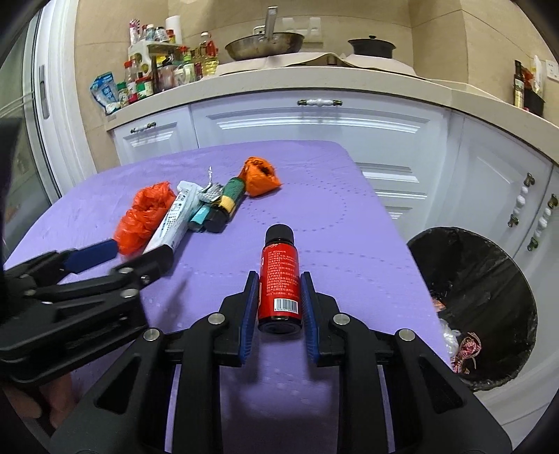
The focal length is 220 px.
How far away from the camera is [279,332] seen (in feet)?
0.350

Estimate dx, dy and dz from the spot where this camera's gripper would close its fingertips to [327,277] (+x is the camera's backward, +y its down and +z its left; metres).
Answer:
(-0.022, 0.002, -0.033)

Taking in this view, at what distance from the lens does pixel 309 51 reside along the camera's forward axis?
0.812 m

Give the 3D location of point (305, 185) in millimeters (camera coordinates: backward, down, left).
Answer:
(-264, -49, -31)

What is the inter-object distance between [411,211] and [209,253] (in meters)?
0.724

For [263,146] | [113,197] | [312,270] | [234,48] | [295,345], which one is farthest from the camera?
[234,48]

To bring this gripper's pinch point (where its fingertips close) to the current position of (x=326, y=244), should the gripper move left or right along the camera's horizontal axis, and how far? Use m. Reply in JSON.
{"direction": "right", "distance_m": 0.038}

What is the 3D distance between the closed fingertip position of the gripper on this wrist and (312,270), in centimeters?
3.7

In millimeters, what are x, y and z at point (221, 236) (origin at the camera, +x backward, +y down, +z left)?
(-199, 11, 56)

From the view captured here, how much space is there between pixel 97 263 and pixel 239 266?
0.422ft

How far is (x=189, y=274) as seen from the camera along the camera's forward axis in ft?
0.534

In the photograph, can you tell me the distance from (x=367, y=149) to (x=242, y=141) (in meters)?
0.376

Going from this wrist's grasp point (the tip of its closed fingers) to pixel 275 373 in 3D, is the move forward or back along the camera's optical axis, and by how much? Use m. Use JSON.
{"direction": "back", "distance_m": 0.029}

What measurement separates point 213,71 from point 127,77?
15.28 inches

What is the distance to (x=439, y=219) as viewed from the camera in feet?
1.947

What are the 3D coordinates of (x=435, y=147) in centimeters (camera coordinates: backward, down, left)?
(-51.6, -24.3, -48.5)

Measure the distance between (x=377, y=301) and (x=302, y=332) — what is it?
56 mm

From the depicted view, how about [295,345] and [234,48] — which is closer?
[295,345]

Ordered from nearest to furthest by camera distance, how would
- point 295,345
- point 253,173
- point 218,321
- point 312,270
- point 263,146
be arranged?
point 218,321 → point 295,345 → point 312,270 → point 253,173 → point 263,146

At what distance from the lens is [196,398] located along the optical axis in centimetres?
4.1

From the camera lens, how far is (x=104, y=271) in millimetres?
165

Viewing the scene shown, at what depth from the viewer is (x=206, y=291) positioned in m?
0.149

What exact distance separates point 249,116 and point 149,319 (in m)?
0.586

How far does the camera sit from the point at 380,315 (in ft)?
0.400

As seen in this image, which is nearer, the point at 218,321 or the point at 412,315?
the point at 218,321

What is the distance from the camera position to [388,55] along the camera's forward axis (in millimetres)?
551

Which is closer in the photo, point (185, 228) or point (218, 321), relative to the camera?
point (218, 321)
